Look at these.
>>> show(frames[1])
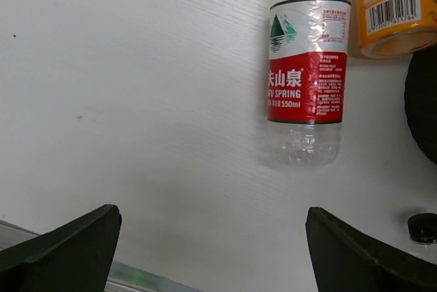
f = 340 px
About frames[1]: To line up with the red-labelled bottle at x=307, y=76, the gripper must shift right.
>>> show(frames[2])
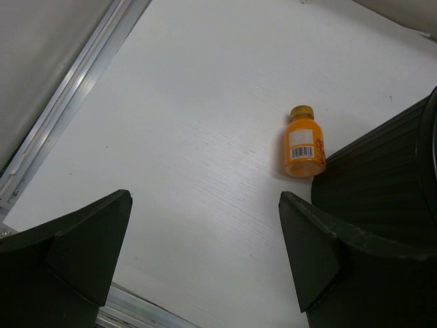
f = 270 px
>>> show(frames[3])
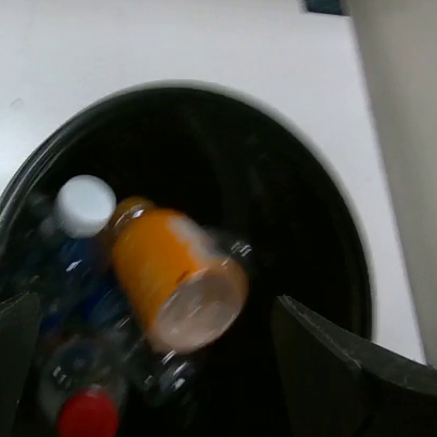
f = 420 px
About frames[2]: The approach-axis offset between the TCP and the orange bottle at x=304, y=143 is 20.9 cm.
